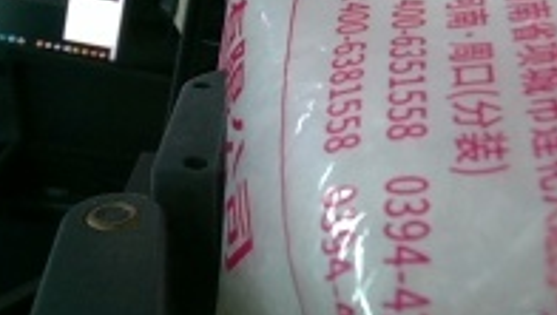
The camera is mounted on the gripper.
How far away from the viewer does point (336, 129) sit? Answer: ~0.079 m
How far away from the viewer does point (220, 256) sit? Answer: ~0.095 m
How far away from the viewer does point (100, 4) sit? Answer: ~1.529 m
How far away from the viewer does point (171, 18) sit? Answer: ~1.442 m
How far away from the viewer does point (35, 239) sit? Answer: ~1.537 m
